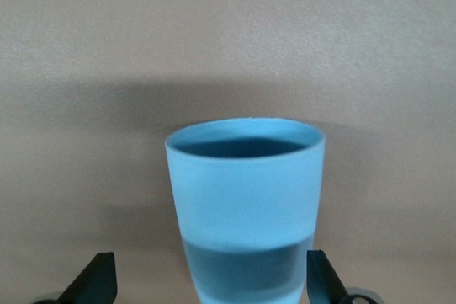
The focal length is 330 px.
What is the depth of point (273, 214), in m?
0.149
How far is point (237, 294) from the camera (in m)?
0.160
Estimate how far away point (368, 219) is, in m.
0.198
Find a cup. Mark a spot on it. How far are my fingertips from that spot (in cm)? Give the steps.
Where the fingertips would meet: pixel (212, 258), depth: about 16.4 cm
Cup: pixel (245, 174), depth: about 14.0 cm
Forward = object depth - fingertip depth = 14.0 - 16.4 = -2.4 cm
Right of the fingertips: about 1.6 cm
Down from the fingertips: about -4.5 cm
Distance = sqrt(forward^2 + right^2 + down^2) = sqrt((-2.4)^2 + 1.6^2 + (-4.5)^2) = 5.3 cm
